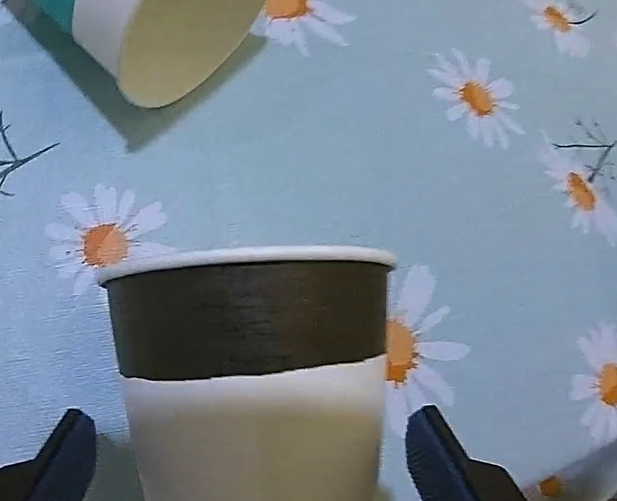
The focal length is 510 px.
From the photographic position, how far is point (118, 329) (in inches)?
4.05

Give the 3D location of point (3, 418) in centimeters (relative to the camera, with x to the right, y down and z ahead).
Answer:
(-9.1, 5.0, 12.7)

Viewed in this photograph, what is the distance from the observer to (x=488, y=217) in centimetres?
21.2

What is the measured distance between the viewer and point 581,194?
0.242 m

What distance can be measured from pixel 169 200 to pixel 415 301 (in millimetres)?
95

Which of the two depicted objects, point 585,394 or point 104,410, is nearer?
point 104,410

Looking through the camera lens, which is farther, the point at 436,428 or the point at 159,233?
the point at 159,233

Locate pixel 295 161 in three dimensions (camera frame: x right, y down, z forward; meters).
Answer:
(-0.004, -0.032, 0.185)

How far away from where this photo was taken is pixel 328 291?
9.7 cm

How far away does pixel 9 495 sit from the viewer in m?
0.071

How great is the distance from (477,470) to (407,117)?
15.8 centimetres

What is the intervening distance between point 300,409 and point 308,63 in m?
0.152

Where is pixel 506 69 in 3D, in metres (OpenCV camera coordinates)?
(0.107, -0.097, 0.248)

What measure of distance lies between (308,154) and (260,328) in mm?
109

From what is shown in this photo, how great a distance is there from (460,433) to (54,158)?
0.176m

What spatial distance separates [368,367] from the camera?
0.343 feet

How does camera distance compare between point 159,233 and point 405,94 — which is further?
point 405,94

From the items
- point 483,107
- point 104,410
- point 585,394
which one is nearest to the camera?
point 104,410

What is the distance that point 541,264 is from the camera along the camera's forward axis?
217mm

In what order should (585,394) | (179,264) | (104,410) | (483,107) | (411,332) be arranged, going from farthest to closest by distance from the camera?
(483,107), (585,394), (411,332), (104,410), (179,264)

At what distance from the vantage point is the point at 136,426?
0.332 ft

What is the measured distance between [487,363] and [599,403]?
0.255ft

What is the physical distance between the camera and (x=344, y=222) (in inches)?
7.30
